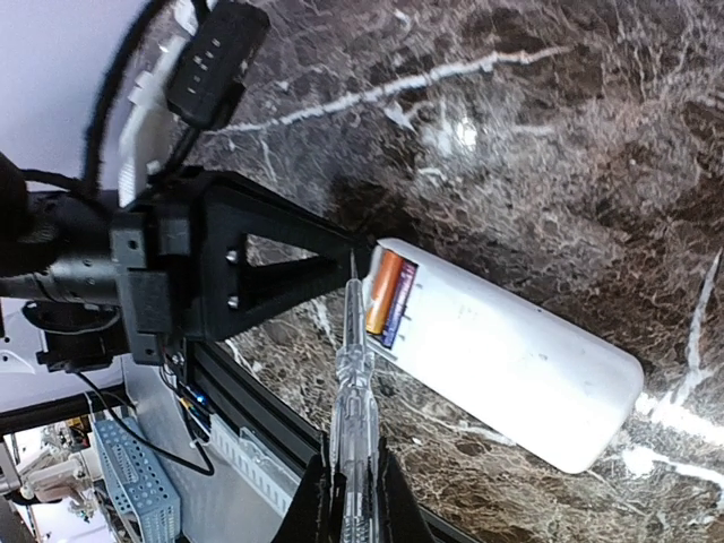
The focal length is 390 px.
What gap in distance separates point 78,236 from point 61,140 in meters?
0.44

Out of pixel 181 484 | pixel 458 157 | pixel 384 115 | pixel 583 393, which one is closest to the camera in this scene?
pixel 583 393

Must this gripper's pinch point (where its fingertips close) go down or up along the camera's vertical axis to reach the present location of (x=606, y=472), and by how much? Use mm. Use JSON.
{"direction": "down", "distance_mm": 34}

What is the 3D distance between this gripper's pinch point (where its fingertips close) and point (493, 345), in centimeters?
7.7

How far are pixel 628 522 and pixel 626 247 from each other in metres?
0.12

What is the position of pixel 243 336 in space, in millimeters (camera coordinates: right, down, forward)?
(-85, 51, 296)

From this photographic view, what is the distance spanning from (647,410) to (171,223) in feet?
0.63

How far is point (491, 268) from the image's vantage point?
6.21 inches

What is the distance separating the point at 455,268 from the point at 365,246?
0.04 m

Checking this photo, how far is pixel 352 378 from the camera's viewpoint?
10.8cm

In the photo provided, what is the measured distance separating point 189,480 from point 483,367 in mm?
486

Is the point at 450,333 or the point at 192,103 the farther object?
the point at 450,333

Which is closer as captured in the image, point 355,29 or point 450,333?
point 450,333

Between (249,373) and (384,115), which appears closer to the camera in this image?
(384,115)

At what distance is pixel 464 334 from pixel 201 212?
11.4 cm

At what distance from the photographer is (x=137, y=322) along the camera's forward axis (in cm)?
12.9

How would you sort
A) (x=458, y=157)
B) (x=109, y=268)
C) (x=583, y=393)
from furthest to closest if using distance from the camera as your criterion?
1. (x=458, y=157)
2. (x=109, y=268)
3. (x=583, y=393)

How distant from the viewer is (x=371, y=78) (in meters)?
0.18

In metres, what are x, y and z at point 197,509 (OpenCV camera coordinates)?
(-0.226, 0.348, 0.464)

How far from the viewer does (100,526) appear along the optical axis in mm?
2172

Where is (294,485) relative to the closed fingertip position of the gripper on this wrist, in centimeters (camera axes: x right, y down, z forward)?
(-4.5, 11.6, 17.8)

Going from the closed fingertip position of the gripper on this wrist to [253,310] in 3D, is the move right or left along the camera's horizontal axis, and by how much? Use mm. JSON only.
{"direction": "left", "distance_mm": 43}

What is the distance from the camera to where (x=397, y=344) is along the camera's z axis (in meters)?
0.18

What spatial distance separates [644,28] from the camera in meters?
0.10

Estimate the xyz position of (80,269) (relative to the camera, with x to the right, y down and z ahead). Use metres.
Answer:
(-0.115, -0.001, 0.138)

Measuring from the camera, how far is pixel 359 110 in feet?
0.64

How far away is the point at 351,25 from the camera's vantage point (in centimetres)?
18.9
